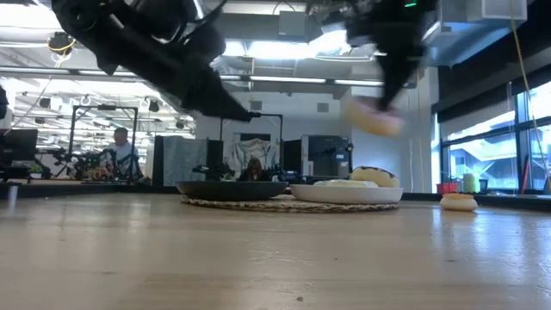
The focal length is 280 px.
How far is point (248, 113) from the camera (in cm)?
39.7
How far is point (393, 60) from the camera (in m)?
0.36
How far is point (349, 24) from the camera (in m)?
0.37
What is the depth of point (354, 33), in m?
0.39
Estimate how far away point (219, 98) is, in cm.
38.3
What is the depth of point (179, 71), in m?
0.32
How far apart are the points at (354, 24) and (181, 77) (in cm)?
23.4
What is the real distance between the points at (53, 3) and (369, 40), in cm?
40.5
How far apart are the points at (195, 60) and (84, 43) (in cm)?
18.9
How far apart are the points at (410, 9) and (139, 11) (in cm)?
35.0
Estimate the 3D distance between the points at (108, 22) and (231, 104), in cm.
19.8
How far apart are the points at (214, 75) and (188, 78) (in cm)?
5.0
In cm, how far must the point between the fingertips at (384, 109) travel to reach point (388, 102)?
1.5
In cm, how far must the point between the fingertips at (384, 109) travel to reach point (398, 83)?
4.1
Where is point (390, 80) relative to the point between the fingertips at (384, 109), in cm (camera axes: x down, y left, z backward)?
-3.7, 0.0, 2.2
